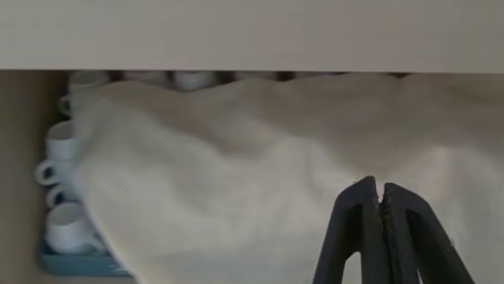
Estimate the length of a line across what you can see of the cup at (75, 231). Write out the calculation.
True size ≈ 7.2 cm
Edge pixels: (75, 203), (75, 253)
Size in pixels = 253 - 203 = 50 px
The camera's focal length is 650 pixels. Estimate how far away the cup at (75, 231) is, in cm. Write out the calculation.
Distance from the camera = focal length * true size / size in pixels = 650 * 7.2 / 50 = 93.6 cm
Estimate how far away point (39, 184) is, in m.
0.94
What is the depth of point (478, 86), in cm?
87.7
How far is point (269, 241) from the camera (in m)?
0.87
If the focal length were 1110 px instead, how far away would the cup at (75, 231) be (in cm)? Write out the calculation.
Distance from the camera = focal length * true size / size in pixels = 1110 * 7.2 / 50 = 159.8 cm
